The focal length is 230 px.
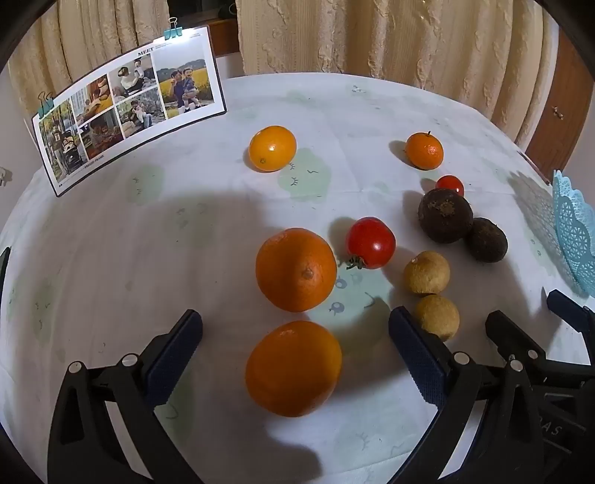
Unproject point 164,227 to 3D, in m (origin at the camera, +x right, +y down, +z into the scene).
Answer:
(-0.096, -0.013, 0.148)

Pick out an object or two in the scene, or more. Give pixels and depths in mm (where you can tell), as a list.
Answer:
- tablecloth (111, 260): 131 mm
- blue basket (574, 231)

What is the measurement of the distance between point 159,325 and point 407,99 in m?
0.464

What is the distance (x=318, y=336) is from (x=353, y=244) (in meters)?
0.055

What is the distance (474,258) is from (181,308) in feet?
0.649

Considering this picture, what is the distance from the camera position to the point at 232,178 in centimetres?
17.7

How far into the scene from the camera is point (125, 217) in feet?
0.512

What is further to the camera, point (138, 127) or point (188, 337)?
point (138, 127)

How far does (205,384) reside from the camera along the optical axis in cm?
9.1

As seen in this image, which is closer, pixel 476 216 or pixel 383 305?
pixel 383 305

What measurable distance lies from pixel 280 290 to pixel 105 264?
5.58 inches

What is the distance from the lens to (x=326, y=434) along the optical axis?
0.078 meters

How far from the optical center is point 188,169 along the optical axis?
18.8cm

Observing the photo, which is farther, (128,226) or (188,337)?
(128,226)

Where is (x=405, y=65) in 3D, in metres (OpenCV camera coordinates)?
(0.322, -0.523, 0.450)

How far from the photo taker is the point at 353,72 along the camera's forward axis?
496 millimetres

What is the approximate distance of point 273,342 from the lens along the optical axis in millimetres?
80

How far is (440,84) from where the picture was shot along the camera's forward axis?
52.5 cm
